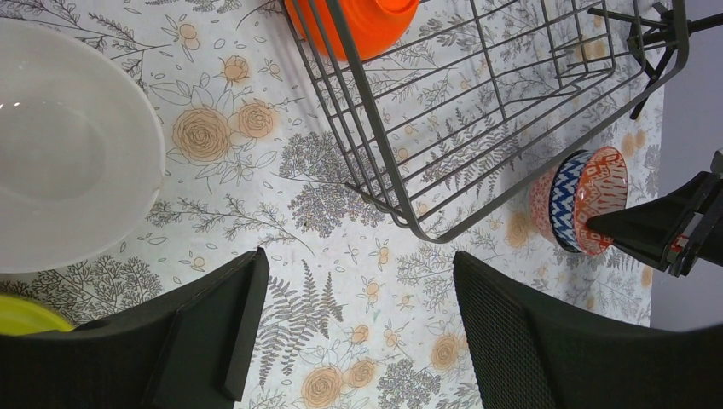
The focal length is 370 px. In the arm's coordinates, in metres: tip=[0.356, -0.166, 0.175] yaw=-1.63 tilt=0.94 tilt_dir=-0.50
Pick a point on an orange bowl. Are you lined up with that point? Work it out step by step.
Orange bowl: pixel (378, 17)
Spot straight below the gripper: (254, 222)
Gap right in the image ≈ 0.063 m
Gap up in the image ≈ 0.142 m
Image right, in the arm's axes = (cos(yaw), sin(yaw)) = (cos(-1.63), sin(-1.63)) = (-0.059, -0.998)
Image up, in the arm's axes = (-sin(yaw), cos(yaw)) = (0.998, -0.059)
Move = gap right · image right + gap up · image up = 0.063 · (-0.059, -0.998) + 0.142 · (0.998, -0.059) = (0.138, -0.071) m
Target = tip + move = (0.356, -0.166) + (0.138, -0.071) = (0.494, -0.237) m
Length of the move = √(0.138² + (-0.071)²) = 0.155 m
Lined up (within 0.02 m)? 0.155 ≥ 0.02, so no
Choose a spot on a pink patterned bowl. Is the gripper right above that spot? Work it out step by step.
Pink patterned bowl: pixel (601, 193)
Spot straight below the gripper: (254, 222)
Gap right in the image ≈ 0.387 m
Gap up in the image ≈ 0.023 m
Image right, in the arm's axes = (cos(yaw), sin(yaw)) = (cos(-1.63), sin(-1.63)) = (-0.059, -0.998)
Image up, in the arm's axes = (-sin(yaw), cos(yaw)) = (0.998, -0.059)
Move = gap right · image right + gap up · image up = 0.387 · (-0.059, -0.998) + 0.023 · (0.998, -0.059) = (0.000, -0.388) m
Target = tip + move = (0.356, -0.166) + (0.000, -0.388) = (0.356, -0.554) m
Length of the move = √(0.000² + (-0.388)²) = 0.388 m
Lined up (within 0.02 m)? 0.388 ≥ 0.02, so no
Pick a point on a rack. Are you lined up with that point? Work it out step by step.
Rack: pixel (460, 112)
Spot straight below the gripper: (254, 222)
Gap right in the image ≈ 0.216 m
Gap up in the image ≈ 0.108 m
Image right, in the arm's axes = (cos(yaw), sin(yaw)) = (cos(-1.63), sin(-1.63)) = (-0.059, -0.998)
Image up, in the arm's axes = (-sin(yaw), cos(yaw)) = (0.998, -0.059)
Move = gap right · image right + gap up · image up = 0.216 · (-0.059, -0.998) + 0.108 · (0.998, -0.059) = (0.095, -0.222) m
Target = tip + move = (0.356, -0.166) + (0.095, -0.222) = (0.451, -0.388) m
Length of the move = √(0.095² + (-0.222)²) = 0.241 m
Lined up (within 0.02 m)? 0.241 ≥ 0.02, so no
